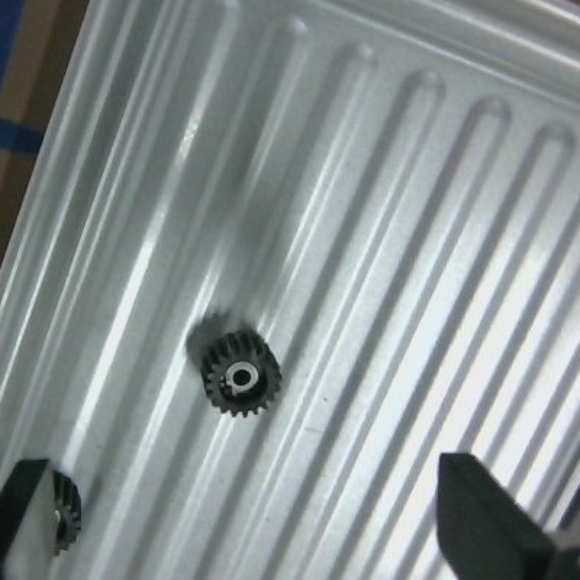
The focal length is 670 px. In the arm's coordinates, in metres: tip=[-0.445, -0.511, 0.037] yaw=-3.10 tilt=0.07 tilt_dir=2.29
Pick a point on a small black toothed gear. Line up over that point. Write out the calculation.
Small black toothed gear: pixel (241, 376)
Where the gripper would land: (227, 411)
Error right in the picture ≈ 0.003 m
Error up in the picture ≈ 0.014 m
Picture right, in the arm's axes = (cos(yaw), sin(yaw)) = (cos(-3.10), sin(-3.10)) = (-0.999, -0.042)
Picture up, in the arm's axes = (-sin(yaw), cos(yaw)) = (0.042, -0.999)
Move = error right × picture right + error up × picture up = 0.003 × (-0.999, -0.042) + 0.014 × (0.042, -0.999) = (-0.002, -0.014) m
New position = tip + move = (-0.445, -0.511) + (-0.002, -0.014) = (-0.447, -0.525) m
Length of the move = √((-0.002)² + (-0.014)²) = 0.014 m
Lined up before the move (within 0.02 m)? 0.014 < 0.02, so yes
